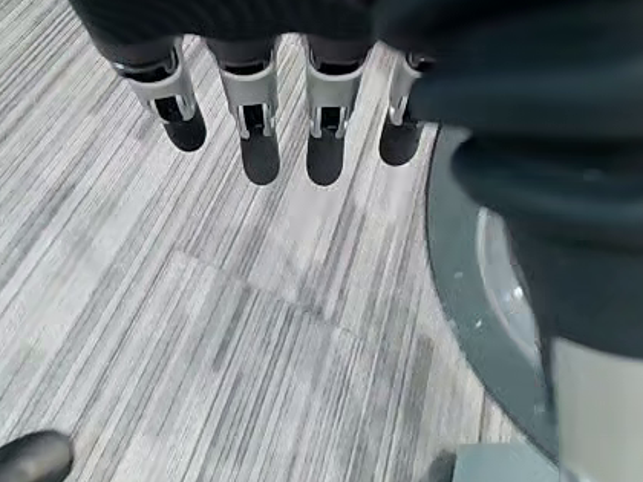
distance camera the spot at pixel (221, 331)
approximately 53.8 centimetres

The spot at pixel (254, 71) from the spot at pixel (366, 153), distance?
approximately 63.0 centimetres

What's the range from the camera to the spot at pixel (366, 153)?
approximately 73.9 centimetres

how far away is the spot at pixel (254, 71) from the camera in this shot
approximately 12.2 centimetres

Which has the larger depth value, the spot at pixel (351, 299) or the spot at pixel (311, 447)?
the spot at pixel (351, 299)

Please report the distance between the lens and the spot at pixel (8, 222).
approximately 49.1 centimetres

